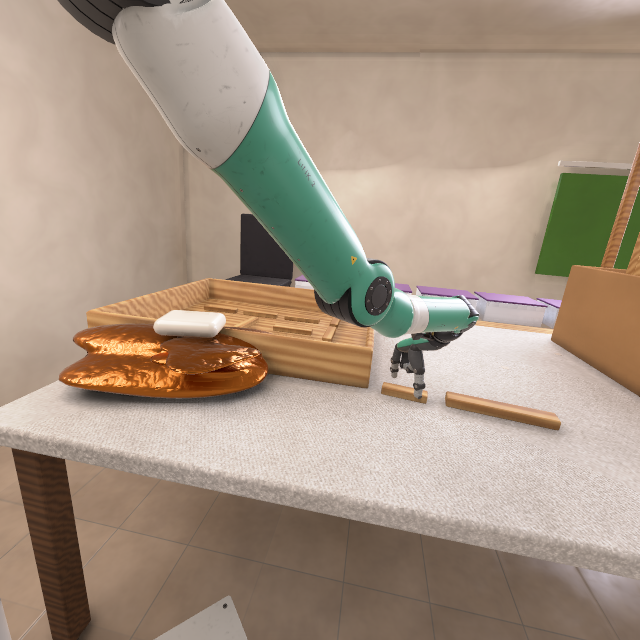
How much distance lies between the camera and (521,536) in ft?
1.774

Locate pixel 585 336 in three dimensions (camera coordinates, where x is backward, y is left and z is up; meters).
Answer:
(-1.386, -1.129, -0.070)

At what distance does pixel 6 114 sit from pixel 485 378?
2.720 m

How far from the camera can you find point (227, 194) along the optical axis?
3374 mm

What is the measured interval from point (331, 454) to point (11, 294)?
2.248 metres

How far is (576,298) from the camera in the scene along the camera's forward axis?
58.18 inches

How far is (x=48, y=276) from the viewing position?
211.8 centimetres

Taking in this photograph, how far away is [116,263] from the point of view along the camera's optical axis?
266.1 centimetres

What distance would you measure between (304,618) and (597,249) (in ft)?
11.200

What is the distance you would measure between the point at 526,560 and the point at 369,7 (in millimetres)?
3316

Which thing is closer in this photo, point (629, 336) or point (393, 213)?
point (629, 336)

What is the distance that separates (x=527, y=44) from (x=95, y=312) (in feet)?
11.492

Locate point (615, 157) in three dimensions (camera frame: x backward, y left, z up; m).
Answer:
(-2.734, -2.479, 1.363)

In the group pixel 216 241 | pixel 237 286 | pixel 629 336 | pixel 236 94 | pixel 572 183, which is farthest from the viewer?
pixel 216 241

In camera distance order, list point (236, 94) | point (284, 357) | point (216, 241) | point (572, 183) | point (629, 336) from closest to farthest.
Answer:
point (236, 94) < point (284, 357) < point (629, 336) < point (572, 183) < point (216, 241)

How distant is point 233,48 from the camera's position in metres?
0.266

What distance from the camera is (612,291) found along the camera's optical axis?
1262mm

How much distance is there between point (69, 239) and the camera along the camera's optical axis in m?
2.231

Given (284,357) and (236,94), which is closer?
(236,94)

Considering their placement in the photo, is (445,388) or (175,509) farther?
(175,509)

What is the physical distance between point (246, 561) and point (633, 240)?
3669 mm

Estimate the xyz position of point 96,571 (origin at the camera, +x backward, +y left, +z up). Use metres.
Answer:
(-1.134, 0.778, -0.875)

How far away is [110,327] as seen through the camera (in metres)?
0.967
